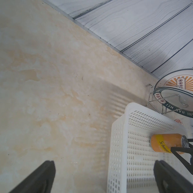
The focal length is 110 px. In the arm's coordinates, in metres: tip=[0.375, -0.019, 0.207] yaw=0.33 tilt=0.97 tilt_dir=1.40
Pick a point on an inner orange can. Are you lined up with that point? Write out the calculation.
Inner orange can: pixel (165, 142)
Where the gripper would land, going straight down: (52, 149)
Gap right in the picture ≈ 0.357 m
Gap up in the picture ≈ 0.014 m
Picture right, in the arm's axes = (cos(yaw), sin(yaw)) = (cos(0.33), sin(0.33)) = (0.946, 0.324)
Picture up, in the arm's axes = (-sin(yaw), cos(yaw)) = (-0.324, 0.946)
Move = gap right × picture right + gap up × picture up = 0.357 × (0.946, 0.324) + 0.014 × (-0.324, 0.946) = (0.333, 0.129) m
Target = tip + move = (0.375, -0.019) + (0.333, 0.129) = (0.708, 0.110) m
Distance to move = √(0.333² + 0.129²) = 0.357 m
Lined up (within 0.02 m)? 0.357 ≥ 0.02, so no
